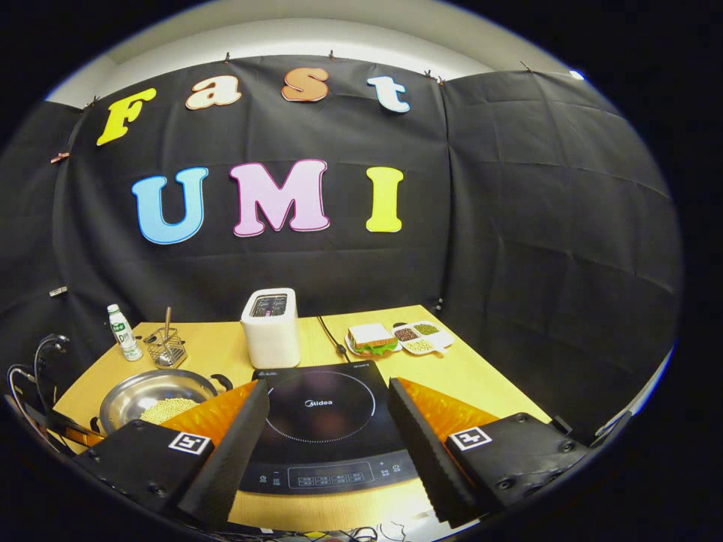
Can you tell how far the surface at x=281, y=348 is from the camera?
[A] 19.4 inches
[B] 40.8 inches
[A] 19.4 inches
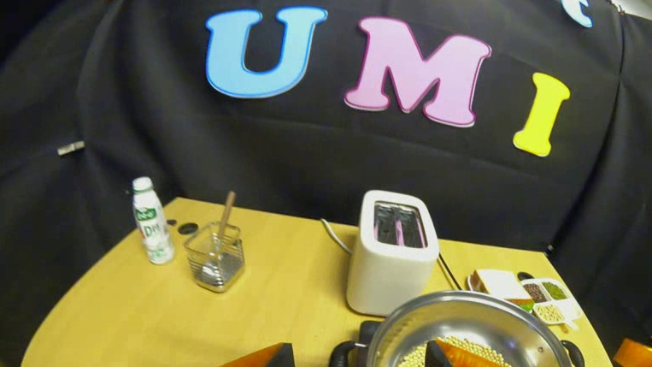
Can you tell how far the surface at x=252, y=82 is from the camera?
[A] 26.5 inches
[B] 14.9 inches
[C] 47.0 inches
[A] 26.5 inches
